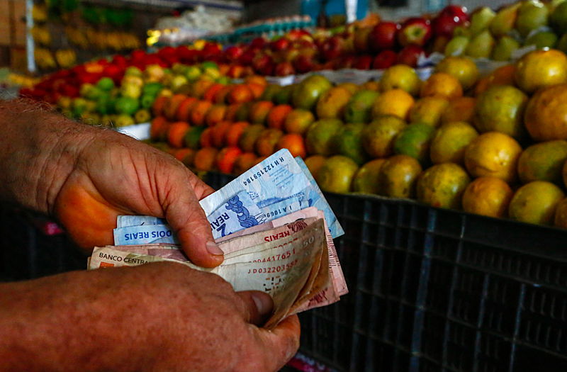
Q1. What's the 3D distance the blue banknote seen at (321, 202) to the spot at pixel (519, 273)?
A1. The distance separating the blue banknote seen at (321, 202) and the spot at pixel (519, 273) is roughly 149 millimeters.

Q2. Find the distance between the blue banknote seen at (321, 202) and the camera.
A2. The blue banknote seen at (321, 202) sits 410 millimeters from the camera.

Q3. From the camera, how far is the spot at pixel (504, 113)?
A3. The spot at pixel (504, 113) lies at roughly 548 millimeters from the camera.

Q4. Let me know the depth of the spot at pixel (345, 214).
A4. The depth of the spot at pixel (345, 214) is 525 millimeters.

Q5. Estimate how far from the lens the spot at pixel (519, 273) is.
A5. The z-distance from the camera to the spot at pixel (519, 273) is 415 millimeters.

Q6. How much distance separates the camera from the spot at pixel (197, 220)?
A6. From where the picture was taken, the spot at pixel (197, 220) is about 367 millimeters away.

